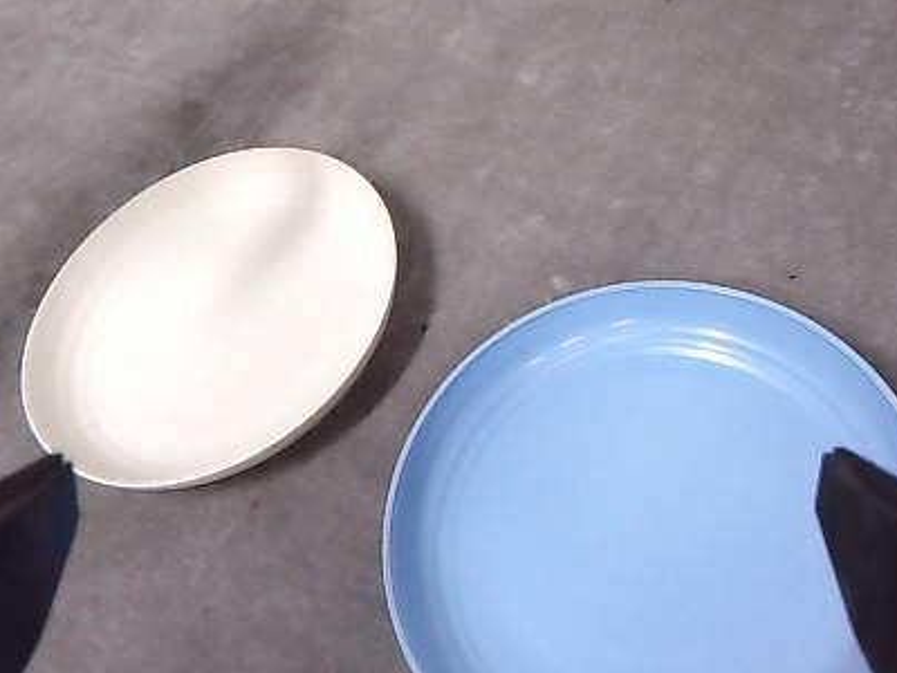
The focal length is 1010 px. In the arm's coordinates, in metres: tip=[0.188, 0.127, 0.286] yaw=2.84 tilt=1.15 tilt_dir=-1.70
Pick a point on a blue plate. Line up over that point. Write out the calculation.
Blue plate: pixel (615, 602)
Going straight down, the gripper lands: below the image
Error right in the image ≈ -0.028 m
Error up in the image ≈ 0.095 m
Image right, in the arm's axes = (cos(yaw), sin(yaw)) = (cos(2.84), sin(2.84)) = (-0.955, 0.297)
Image up, in the arm's axes = (-sin(yaw), cos(yaw)) = (-0.297, -0.955)
Move = error right × image right + error up × image up = -0.028 × (-0.955, 0.297) + 0.095 × (-0.297, -0.955) = (-0.001, -0.099) m
New position = tip + move = (0.188, 0.127) + (-0.001, -0.099) = (0.187, 0.028) m
Length of the move = √((-0.001)² + (-0.099)²) = 0.099 m
Already lined up (within 0.02 m)? 0.099 ≥ 0.02, so no
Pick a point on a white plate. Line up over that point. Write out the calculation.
White plate: pixel (216, 312)
Going straight down, the gripper lands: below the image
Error right in the image ≈ -0.215 m
Error up in the image ≈ 0.266 m
Image right, in the arm's axes = (cos(yaw), sin(yaw)) = (cos(2.84), sin(2.84)) = (-0.955, 0.297)
Image up, in the arm's axes = (-sin(yaw), cos(yaw)) = (-0.297, -0.955)
Move = error right × image right + error up × image up = -0.215 × (-0.955, 0.297) + 0.266 × (-0.297, -0.955) = (0.126, -0.318) m
New position = tip + move = (0.188, 0.127) + (0.126, -0.318) = (0.314, -0.191) m
Length of the move = √(0.126² + (-0.318)²) = 0.342 m
Already lined up (within 0.02 m)? 0.342 ≥ 0.02, so no
